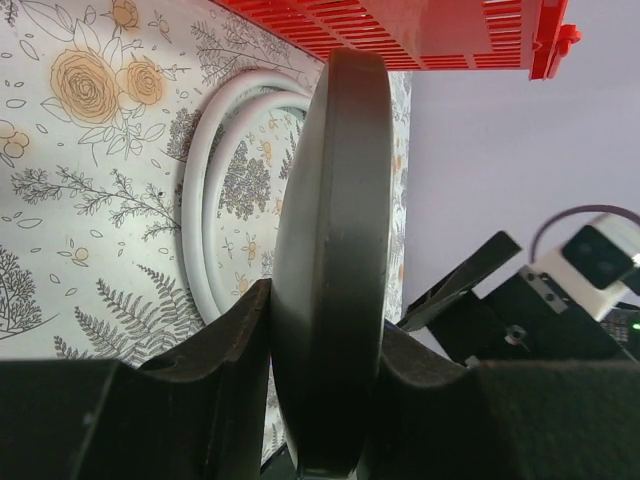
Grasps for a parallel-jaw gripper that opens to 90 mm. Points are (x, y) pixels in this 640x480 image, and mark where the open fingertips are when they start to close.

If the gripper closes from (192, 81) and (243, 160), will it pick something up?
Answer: Yes

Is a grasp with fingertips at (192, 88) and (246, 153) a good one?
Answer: Yes

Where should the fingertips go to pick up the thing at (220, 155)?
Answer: [[193, 99], [237, 157]]

